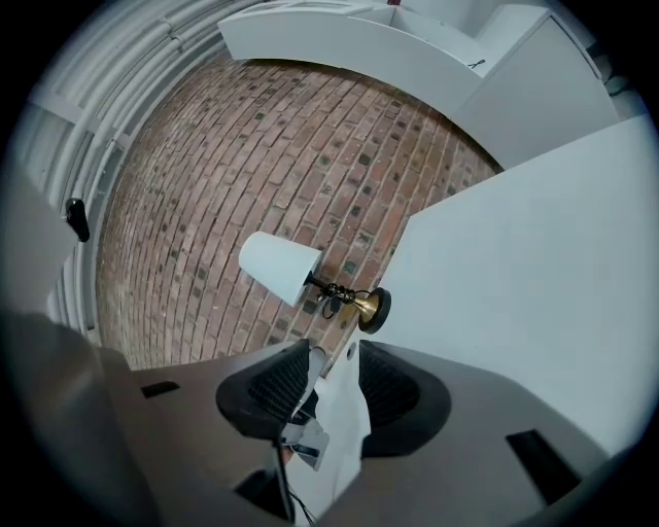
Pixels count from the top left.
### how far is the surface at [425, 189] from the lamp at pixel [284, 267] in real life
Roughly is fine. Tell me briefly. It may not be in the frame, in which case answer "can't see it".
My estimate is 558 mm.

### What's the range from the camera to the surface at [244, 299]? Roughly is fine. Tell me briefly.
About 494 mm from the camera.

